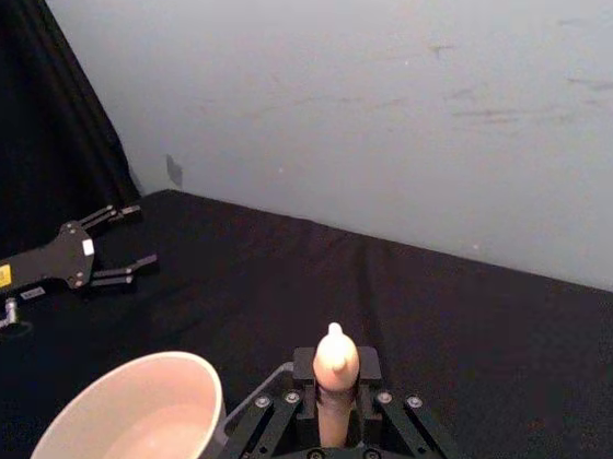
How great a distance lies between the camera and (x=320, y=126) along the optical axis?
0.52 metres

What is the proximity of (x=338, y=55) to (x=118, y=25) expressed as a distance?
467mm

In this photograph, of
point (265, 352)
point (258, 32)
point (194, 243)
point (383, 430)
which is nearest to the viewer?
point (383, 430)

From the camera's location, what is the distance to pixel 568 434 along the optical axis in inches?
10.94

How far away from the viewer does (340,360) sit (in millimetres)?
142

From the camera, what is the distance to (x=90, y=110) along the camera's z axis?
93.0 centimetres

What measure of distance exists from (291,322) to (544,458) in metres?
0.24

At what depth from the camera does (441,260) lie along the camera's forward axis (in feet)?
1.52

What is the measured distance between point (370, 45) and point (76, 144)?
0.77 meters

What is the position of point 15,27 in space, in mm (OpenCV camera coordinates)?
(-572, -398, 848)

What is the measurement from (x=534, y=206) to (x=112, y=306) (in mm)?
508

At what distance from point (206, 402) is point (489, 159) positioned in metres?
0.32

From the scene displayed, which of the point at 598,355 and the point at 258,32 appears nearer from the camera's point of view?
the point at 598,355

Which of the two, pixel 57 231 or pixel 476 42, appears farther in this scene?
pixel 57 231

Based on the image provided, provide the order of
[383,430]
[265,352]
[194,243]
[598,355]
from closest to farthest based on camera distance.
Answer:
[383,430], [598,355], [265,352], [194,243]

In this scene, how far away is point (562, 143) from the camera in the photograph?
0.34 metres

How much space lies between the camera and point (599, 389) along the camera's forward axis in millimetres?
297

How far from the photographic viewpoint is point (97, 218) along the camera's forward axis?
44.6cm

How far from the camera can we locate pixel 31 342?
1.758 ft

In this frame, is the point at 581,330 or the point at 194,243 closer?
the point at 581,330

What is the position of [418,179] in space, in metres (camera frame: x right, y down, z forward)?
(0.120, -0.053, 0.460)

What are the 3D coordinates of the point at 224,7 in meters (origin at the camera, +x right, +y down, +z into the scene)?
(-0.100, -0.273, 0.524)

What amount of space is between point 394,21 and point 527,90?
13.2cm
